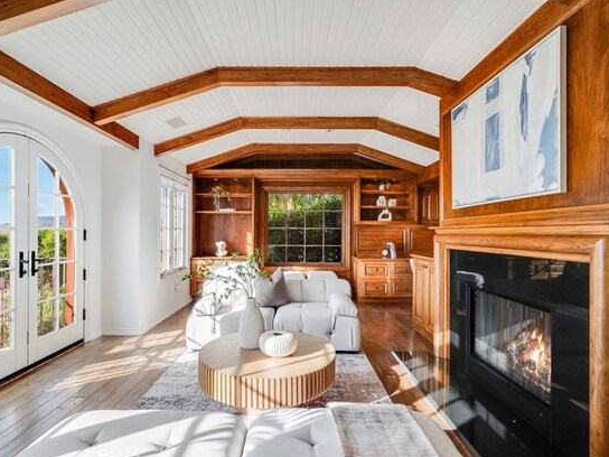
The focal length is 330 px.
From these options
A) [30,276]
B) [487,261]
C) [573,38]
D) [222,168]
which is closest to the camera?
[573,38]

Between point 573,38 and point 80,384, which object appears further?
point 80,384

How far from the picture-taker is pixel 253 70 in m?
3.22

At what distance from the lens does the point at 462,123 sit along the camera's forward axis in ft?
9.62

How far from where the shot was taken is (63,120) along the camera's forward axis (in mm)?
3243

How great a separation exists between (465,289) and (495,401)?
2.89ft

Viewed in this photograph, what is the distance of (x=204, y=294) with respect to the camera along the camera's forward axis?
13.0 ft

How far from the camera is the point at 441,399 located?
100 inches

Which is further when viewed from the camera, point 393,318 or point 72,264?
point 393,318

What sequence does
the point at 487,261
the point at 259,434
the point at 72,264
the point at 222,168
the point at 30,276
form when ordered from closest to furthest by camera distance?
the point at 259,434, the point at 487,261, the point at 30,276, the point at 72,264, the point at 222,168

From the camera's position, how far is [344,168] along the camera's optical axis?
6.71 metres

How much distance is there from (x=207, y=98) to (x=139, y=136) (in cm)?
114

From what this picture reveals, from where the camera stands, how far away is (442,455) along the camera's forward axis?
4.63 feet

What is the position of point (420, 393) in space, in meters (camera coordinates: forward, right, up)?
(2.72, 0.92, -1.32)

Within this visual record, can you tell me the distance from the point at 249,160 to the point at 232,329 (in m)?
4.06

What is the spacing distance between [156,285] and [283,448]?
3932mm

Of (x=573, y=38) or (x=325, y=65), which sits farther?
(x=325, y=65)

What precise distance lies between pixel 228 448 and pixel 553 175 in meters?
2.14

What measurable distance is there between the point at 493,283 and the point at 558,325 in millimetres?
657

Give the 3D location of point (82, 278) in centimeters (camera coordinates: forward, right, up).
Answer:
(387, -265, -59)

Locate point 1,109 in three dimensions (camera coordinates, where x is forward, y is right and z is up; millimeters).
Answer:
(2770, -2612, 1027)

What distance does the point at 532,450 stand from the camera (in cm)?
190

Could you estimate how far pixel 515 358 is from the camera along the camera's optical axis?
2431mm
